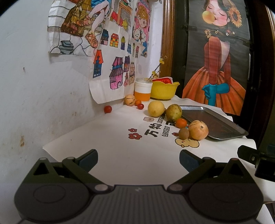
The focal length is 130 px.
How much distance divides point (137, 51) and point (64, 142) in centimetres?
53.1

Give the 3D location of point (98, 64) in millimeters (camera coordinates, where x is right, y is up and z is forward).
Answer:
(-114, 157, 323)

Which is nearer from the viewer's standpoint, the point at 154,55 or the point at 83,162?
the point at 83,162

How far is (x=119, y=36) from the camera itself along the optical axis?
356 mm

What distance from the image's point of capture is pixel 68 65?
22.9 centimetres

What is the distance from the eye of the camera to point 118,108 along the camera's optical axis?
1.554 feet

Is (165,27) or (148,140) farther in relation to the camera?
(165,27)

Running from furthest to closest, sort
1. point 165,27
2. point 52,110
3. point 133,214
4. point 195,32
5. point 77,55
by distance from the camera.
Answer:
1. point 195,32
2. point 165,27
3. point 77,55
4. point 52,110
5. point 133,214

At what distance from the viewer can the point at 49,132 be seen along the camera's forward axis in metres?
0.216

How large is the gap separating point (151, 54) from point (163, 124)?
0.610 m

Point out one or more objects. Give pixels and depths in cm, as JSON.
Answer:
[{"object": "white printed tablecloth", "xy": [120, 151], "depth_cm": 23.3}, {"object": "small orange fruit", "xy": [181, 123], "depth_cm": 35.2}]

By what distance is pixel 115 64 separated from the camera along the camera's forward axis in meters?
0.389

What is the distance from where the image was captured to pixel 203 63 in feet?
2.883

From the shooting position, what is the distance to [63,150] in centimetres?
20.0

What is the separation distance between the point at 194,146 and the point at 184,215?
0.256 metres

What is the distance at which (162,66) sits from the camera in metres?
0.790

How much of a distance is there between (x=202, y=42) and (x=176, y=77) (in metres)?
0.390

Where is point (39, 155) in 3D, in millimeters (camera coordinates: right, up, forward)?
(-201, -71, 192)
